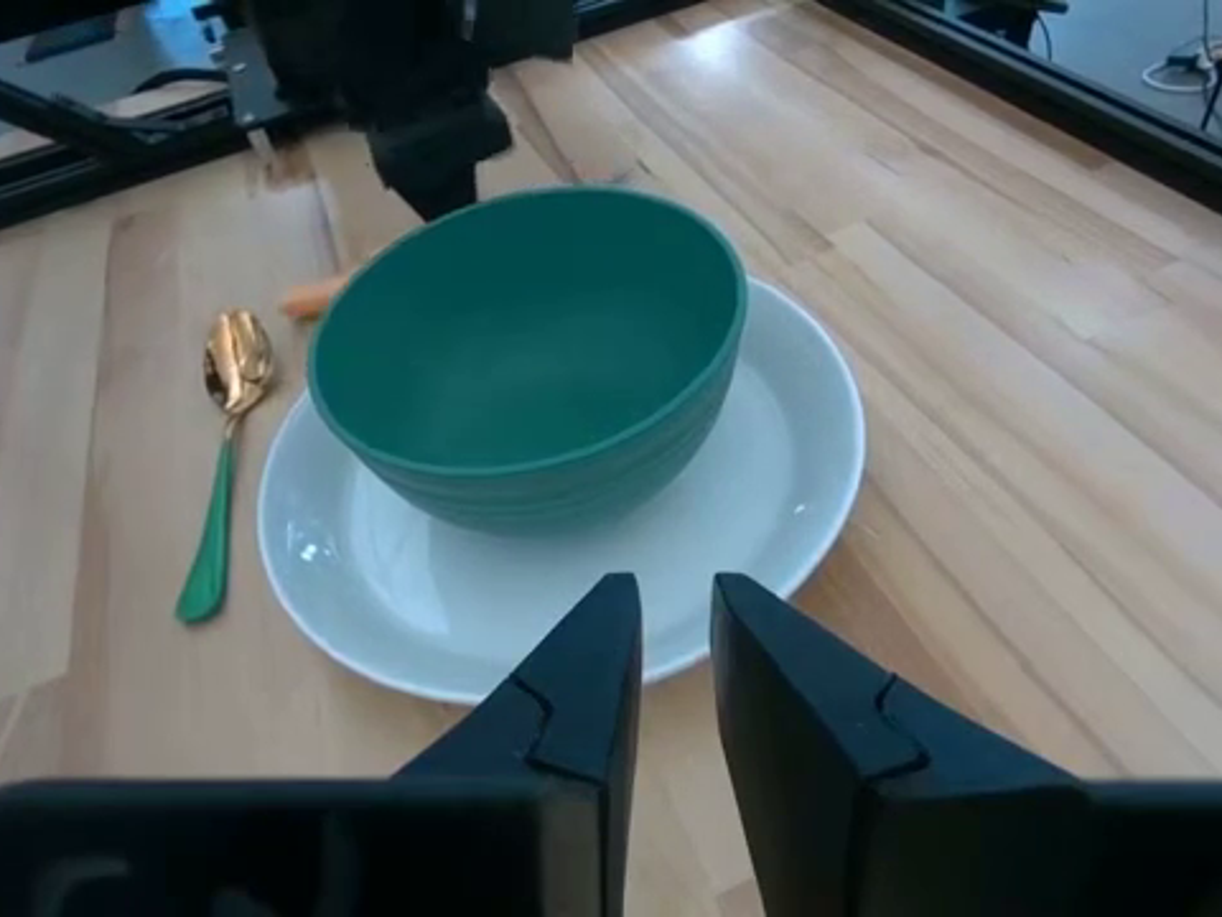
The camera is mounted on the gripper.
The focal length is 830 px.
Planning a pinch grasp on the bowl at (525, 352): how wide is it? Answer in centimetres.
14.3 cm
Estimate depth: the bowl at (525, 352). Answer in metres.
0.348 m
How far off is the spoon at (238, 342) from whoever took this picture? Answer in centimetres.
39.9 cm
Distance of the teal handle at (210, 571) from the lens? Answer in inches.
12.7 in
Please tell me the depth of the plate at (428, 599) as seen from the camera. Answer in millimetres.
294 mm
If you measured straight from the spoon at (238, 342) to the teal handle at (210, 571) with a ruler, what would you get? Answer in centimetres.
12.8 cm
